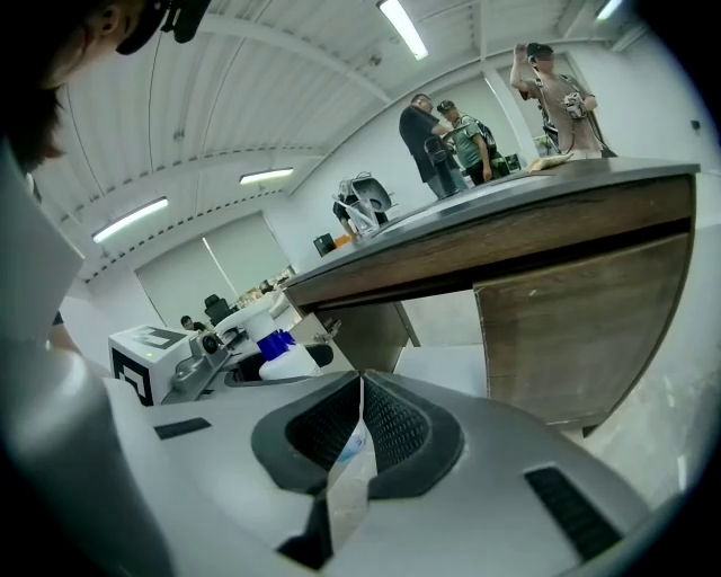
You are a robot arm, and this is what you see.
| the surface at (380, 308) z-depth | 2.2ft |
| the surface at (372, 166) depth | 10.5ft |
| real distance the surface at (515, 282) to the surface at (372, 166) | 13.1ft |
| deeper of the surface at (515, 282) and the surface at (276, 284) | the surface at (276, 284) |
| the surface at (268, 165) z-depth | 9.1ft |
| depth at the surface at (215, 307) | 9.6ft |
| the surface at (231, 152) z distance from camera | 6.1ft |
